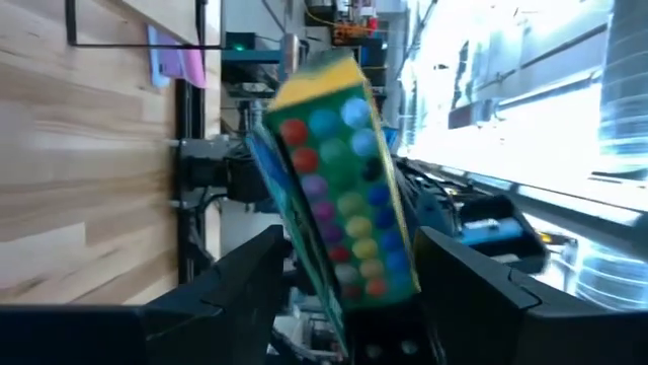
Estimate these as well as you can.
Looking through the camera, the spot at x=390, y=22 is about 4.9 m away.
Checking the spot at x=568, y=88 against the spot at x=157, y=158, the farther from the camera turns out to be the spot at x=568, y=88.
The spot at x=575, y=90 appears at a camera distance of 2.5 m.
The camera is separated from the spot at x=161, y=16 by 0.3 m.
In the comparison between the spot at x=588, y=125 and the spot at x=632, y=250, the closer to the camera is the spot at x=632, y=250.
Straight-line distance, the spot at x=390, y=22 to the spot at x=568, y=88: 3.0 m.
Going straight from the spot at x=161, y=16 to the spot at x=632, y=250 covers 2.1 m.
